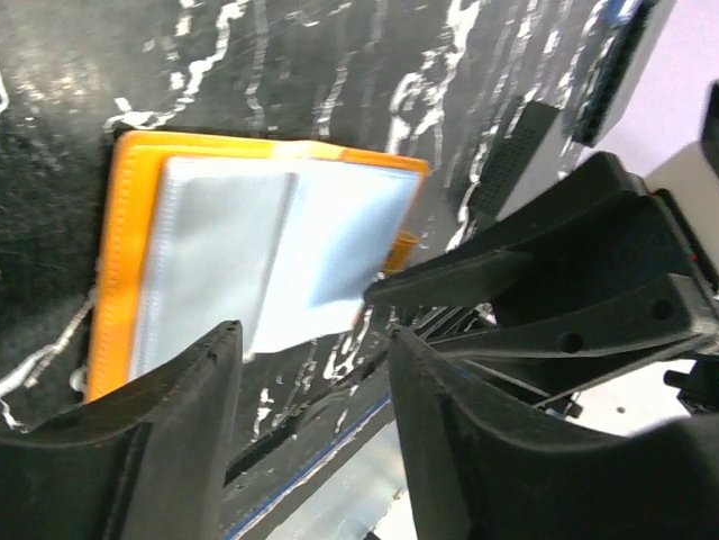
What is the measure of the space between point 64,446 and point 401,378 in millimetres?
97

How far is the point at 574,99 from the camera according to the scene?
51.6 cm

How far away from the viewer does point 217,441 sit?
12.3 cm

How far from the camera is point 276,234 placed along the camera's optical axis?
7.43 inches

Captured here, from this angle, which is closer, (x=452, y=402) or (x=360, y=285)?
(x=452, y=402)

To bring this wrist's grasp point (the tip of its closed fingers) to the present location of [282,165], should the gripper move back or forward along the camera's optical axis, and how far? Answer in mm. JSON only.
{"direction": "forward", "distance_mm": 26}

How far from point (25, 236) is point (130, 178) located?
0.031 metres

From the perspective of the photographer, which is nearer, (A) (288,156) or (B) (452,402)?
(B) (452,402)

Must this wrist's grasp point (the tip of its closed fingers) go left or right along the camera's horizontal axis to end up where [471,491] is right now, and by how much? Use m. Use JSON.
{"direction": "right", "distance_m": 0.032}

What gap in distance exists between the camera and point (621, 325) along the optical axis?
0.607 feet

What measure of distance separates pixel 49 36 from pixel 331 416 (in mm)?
342

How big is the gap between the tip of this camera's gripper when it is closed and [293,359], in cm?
13.8

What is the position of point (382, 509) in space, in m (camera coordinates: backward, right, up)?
(-0.832, 0.038, -0.410)

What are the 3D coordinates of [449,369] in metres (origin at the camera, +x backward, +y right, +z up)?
(-0.105, 0.019, -0.021)

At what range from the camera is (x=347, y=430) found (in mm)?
443

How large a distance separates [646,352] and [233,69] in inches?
7.00

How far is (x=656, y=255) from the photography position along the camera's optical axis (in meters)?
0.195

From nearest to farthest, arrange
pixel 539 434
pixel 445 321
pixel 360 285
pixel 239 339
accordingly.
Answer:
pixel 539 434 < pixel 239 339 < pixel 360 285 < pixel 445 321

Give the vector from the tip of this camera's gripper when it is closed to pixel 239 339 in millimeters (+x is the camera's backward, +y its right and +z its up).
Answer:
(-13, -26, -4)

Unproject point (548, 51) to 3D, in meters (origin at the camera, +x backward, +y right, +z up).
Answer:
(-0.379, 0.142, 0.165)

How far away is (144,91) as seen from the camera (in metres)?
0.127

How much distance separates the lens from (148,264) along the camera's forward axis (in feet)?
0.483

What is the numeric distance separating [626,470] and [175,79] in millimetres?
137

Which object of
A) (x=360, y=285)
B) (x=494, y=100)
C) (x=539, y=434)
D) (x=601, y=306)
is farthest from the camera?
(x=494, y=100)

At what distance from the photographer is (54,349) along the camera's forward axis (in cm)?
14.2

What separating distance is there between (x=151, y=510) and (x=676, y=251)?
195 mm

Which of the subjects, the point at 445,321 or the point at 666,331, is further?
the point at 445,321
